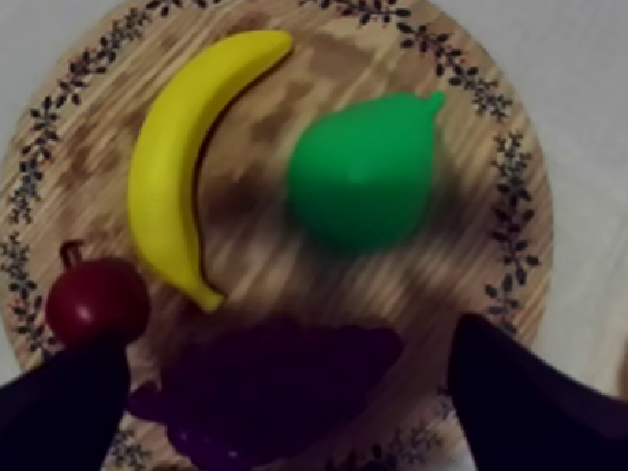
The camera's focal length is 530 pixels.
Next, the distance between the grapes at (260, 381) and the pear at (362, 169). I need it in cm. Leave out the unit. 10.0
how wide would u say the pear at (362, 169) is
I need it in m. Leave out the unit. 0.066
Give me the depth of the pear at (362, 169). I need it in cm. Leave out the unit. 22.3
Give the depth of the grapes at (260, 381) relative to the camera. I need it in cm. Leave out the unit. 21.9
